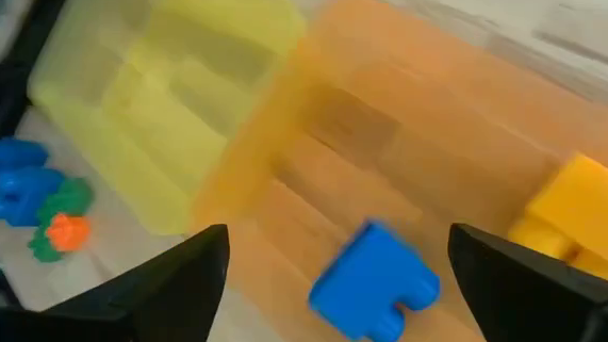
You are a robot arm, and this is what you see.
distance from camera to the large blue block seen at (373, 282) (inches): 7.9
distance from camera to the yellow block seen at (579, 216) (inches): 6.6
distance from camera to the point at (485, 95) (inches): 8.9
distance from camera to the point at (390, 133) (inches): 9.8
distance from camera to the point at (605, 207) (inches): 6.4
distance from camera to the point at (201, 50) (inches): 13.6
